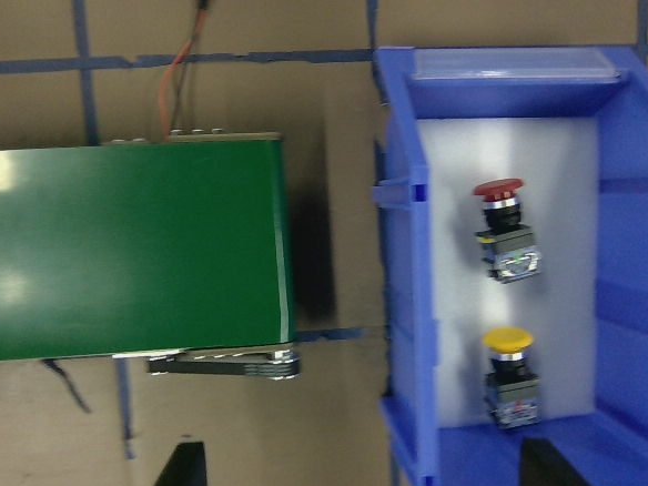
Which way to the yellow button @ (503, 338) from the tool tip, left or right? right
How much reach is still needed along the approach axis to get level with the yellow button @ (503, 338)? 0.259 m
